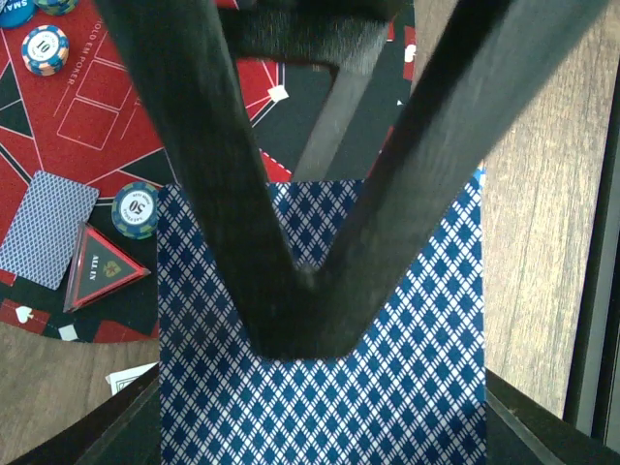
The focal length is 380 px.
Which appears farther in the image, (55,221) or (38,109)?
(38,109)

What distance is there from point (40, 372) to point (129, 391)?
11.36 inches

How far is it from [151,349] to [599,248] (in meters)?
0.330

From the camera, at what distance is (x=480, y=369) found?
0.222ft

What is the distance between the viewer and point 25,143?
31.8 cm

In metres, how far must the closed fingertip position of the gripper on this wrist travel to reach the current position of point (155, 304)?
0.224

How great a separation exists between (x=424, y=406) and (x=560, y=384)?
243 millimetres

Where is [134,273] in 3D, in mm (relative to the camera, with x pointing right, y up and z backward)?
(-135, -28, -283)

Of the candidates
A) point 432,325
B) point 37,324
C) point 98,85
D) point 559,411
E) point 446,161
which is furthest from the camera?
point 98,85

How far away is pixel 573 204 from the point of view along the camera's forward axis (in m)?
0.269

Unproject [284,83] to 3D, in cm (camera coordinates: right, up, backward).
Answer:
(-2.4, 12.2, -30.3)

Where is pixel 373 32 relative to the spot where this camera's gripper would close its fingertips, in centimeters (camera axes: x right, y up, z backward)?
(1.9, 10.1, -2.8)

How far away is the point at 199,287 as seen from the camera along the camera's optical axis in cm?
7.1

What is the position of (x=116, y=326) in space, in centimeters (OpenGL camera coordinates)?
(-14.9, -6.9, -28.4)

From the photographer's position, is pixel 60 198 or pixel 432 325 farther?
pixel 60 198

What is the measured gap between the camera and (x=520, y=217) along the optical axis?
0.888ft

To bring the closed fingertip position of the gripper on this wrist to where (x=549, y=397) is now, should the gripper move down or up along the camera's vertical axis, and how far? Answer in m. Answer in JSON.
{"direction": "down", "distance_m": 0.073}

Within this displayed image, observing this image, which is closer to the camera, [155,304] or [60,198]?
[155,304]

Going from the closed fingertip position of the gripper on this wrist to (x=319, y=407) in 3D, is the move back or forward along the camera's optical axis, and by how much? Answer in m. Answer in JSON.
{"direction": "back", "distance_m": 0.026}

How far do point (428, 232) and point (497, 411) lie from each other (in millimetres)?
37

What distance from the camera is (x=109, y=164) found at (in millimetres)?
307

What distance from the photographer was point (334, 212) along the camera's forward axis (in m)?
0.073

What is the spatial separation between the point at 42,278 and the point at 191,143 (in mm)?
325

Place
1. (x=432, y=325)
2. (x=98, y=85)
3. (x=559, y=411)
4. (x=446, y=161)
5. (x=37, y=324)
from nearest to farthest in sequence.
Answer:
(x=446, y=161), (x=432, y=325), (x=559, y=411), (x=37, y=324), (x=98, y=85)

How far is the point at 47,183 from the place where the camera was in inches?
12.15

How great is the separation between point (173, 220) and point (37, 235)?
0.990ft

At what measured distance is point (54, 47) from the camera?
315 millimetres
